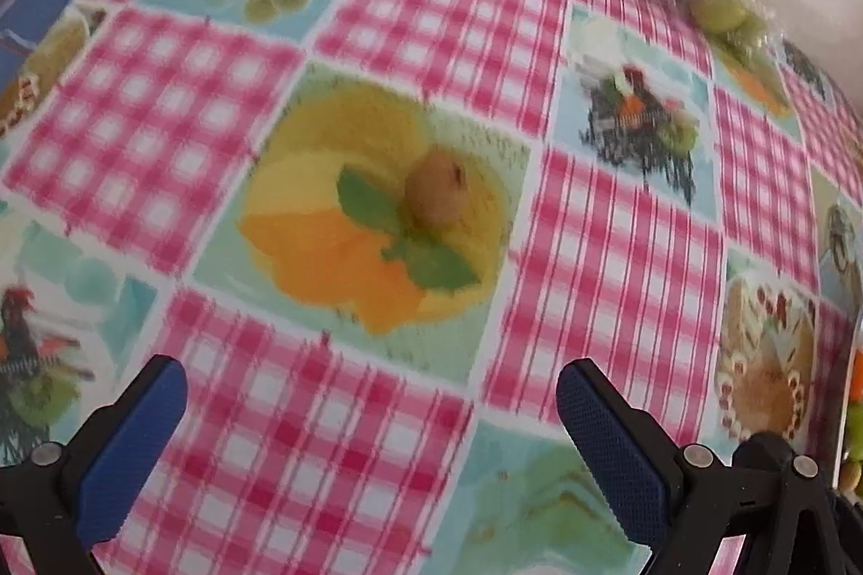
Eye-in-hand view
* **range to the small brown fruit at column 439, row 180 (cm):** 16.7
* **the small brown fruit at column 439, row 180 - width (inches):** 1.0
